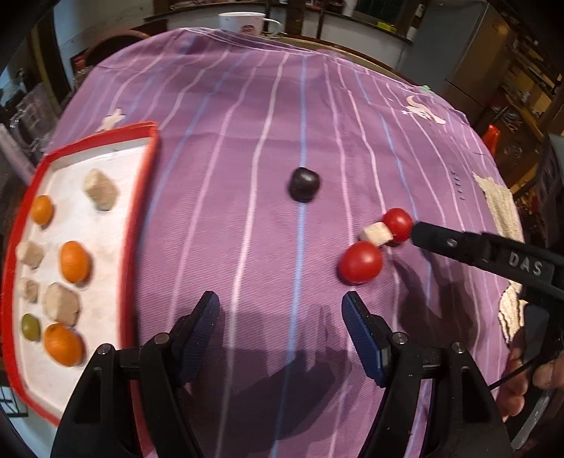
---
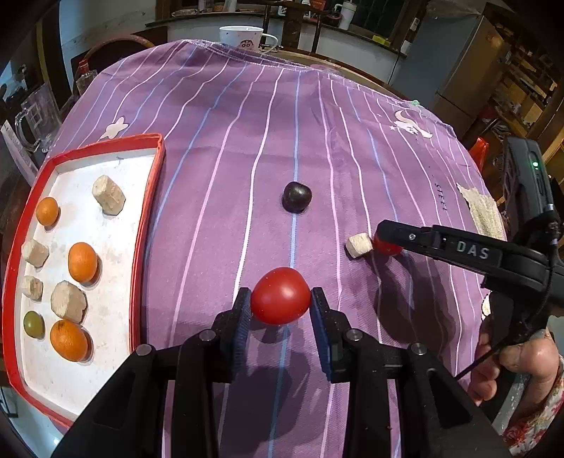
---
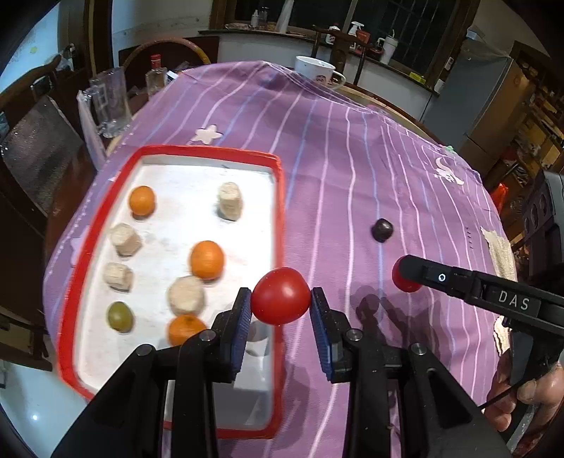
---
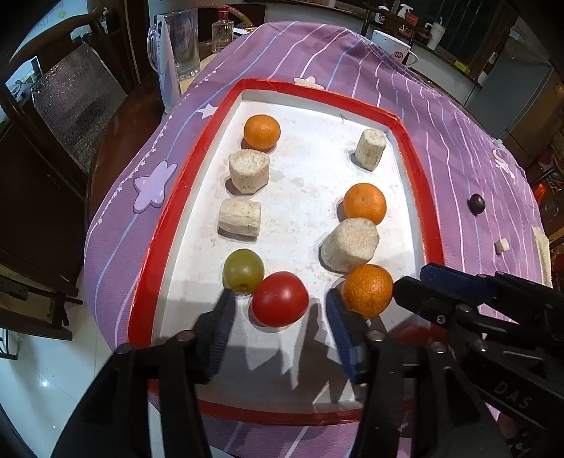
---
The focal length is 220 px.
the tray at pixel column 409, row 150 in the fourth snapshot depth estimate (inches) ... 7.7
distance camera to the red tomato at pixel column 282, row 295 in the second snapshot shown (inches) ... 4.2
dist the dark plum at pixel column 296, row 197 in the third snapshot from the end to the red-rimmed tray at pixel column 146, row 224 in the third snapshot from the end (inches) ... 5.4
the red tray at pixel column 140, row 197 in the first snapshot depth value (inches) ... 5.6
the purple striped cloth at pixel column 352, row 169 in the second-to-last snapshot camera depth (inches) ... 12.9
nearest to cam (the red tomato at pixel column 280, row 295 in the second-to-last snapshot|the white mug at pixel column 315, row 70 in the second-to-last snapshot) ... red tomato
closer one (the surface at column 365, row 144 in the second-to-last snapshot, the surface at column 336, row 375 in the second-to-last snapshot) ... surface at column 336, row 375 in the second-to-last snapshot
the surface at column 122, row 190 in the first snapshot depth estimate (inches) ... 6.6
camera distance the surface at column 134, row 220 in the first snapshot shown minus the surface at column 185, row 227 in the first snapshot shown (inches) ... -1.2
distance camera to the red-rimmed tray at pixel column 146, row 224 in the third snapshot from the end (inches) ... 6.2
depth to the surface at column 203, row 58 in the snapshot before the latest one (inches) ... 40.8
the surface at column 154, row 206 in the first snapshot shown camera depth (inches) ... 6.5
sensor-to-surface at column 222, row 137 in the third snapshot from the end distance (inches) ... 9.5
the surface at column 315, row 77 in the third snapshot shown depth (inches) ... 16.5
